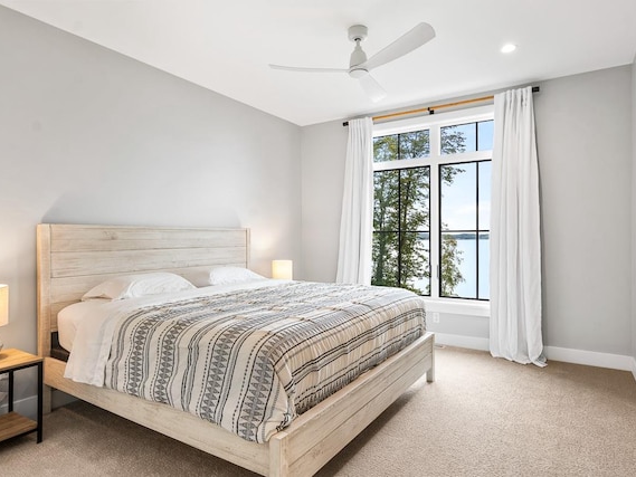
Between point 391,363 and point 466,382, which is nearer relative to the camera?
point 391,363

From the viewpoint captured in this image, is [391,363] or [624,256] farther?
[624,256]

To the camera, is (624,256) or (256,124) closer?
(624,256)

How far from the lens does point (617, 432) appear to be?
2399 millimetres

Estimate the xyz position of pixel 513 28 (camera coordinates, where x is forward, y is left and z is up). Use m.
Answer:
(2.88, -1.42, 1.52)

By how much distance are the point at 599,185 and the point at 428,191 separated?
1653 mm

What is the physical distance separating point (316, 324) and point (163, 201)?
225 cm

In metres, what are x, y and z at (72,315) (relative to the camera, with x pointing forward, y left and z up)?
(2.69, 1.59, -0.50)

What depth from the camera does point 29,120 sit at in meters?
2.83

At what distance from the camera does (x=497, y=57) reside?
132 inches

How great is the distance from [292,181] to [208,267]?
187cm

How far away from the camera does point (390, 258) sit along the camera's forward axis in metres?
4.88

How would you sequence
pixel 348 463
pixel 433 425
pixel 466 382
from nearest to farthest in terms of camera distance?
pixel 348 463 → pixel 433 425 → pixel 466 382

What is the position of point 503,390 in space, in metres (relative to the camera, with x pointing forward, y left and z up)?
(3.11, -1.45, -1.19)

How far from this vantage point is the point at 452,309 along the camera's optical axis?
14.3 feet

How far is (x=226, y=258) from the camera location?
4211 mm

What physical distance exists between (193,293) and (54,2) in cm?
212

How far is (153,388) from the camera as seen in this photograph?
206 centimetres

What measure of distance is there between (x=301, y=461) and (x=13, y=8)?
3.29 m

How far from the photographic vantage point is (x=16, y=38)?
2.77m

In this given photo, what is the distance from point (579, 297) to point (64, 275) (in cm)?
429

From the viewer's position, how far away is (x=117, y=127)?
3346 mm

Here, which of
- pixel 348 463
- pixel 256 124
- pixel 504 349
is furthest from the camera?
pixel 256 124
